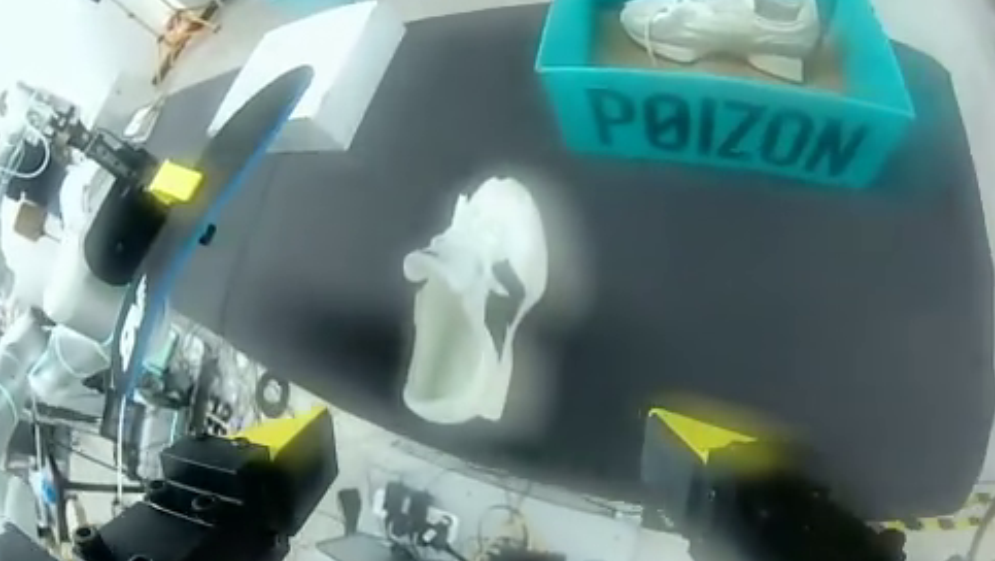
For the slowest grab of the white box @ [347, 46], should the gripper parked at the right or left edge of the picture be used? -> right
After turning the image 90 degrees counterclockwise, is the shoe @ [478, 273] above or below the teal shoebox @ [831, 135]? -> below
To set a block down between the shoe @ [478, 273] and the teal shoebox @ [831, 135] in the image, which side of the shoe @ [478, 273] should it go on, left or right? -> right
Which is nearer to bumping into the top border of the picture: the shoe @ [478, 273] or the teal shoebox @ [831, 135]? -> the teal shoebox
